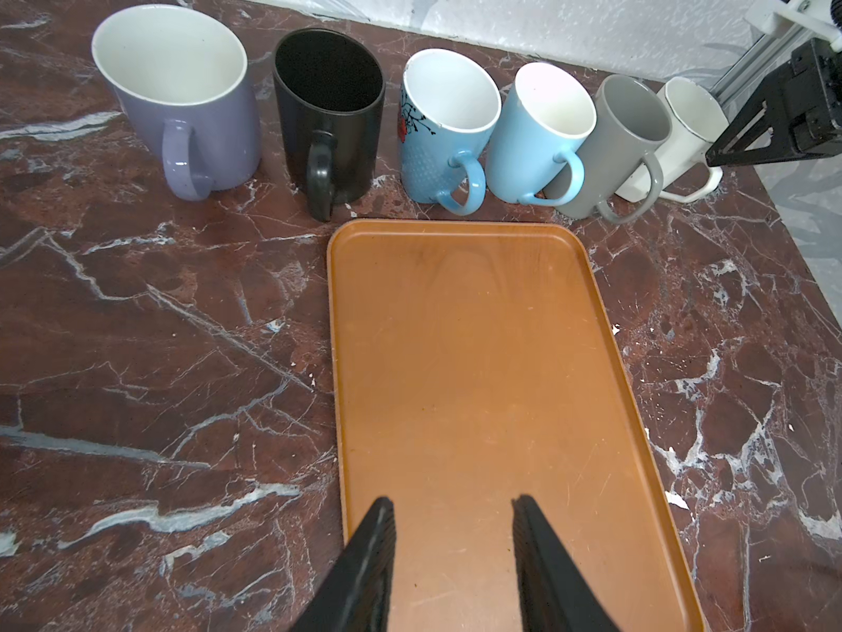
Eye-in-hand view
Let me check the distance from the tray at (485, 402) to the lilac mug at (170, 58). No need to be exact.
14 inches
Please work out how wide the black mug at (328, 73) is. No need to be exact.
3 inches
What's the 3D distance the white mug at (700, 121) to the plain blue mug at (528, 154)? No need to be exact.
8 inches
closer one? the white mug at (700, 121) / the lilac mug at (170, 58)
the lilac mug
